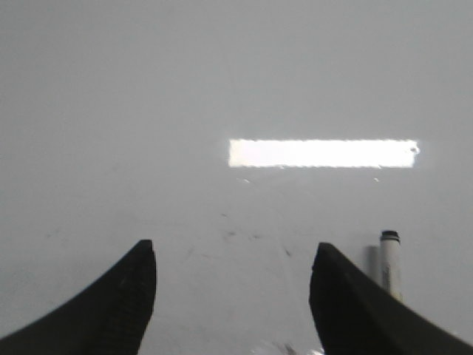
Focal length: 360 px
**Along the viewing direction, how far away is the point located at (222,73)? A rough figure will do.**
It's 0.37m away.

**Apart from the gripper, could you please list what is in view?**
A slim pen-like object, a pale surface and a bright strip of light.

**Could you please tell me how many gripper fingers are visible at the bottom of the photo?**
Two.

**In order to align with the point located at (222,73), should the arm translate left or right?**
Left, judging by the image.

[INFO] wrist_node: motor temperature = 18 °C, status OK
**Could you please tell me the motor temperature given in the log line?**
The motor temperature in the log line is 18 °C.

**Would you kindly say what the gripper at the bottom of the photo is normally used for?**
It is normally used for grasping and holding objects.

